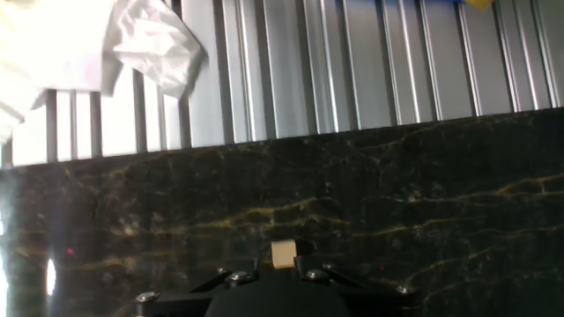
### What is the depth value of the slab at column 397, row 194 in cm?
36.8

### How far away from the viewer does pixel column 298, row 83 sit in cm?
38.1

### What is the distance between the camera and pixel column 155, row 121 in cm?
36.9

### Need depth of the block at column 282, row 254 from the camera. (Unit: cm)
34.5

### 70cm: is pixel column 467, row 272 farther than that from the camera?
no

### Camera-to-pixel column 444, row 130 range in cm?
37.8

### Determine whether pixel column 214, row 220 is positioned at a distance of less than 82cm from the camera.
yes

